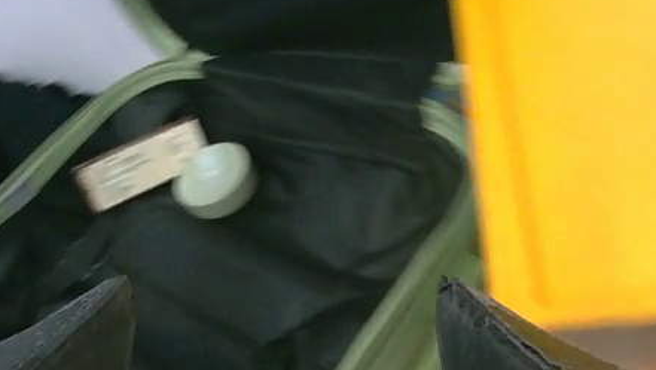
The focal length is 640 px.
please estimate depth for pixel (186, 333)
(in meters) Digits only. 0.537
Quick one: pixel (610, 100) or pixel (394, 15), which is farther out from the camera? pixel (394, 15)
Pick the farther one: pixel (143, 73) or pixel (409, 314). pixel (143, 73)
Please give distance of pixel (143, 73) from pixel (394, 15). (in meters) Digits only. 0.279
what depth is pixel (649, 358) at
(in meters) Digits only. 0.231
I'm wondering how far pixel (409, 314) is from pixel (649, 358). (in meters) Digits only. 0.156
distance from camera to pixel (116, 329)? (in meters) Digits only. 0.128
